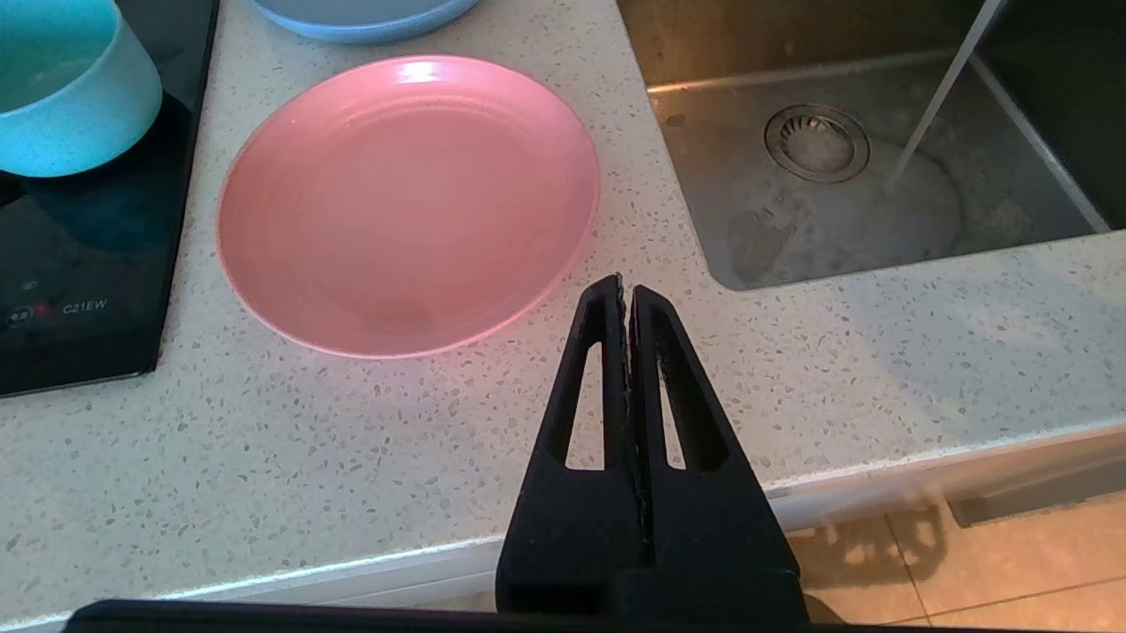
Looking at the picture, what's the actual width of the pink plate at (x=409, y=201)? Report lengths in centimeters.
20.4 cm
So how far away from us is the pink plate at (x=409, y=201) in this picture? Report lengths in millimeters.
344 mm
